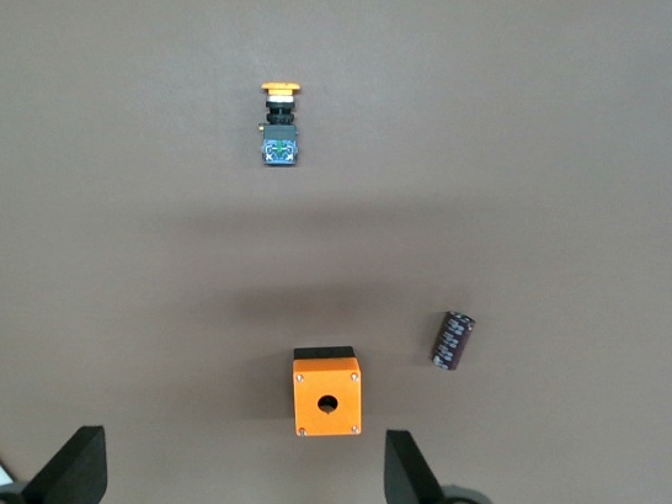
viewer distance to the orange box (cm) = 51
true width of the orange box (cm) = 7
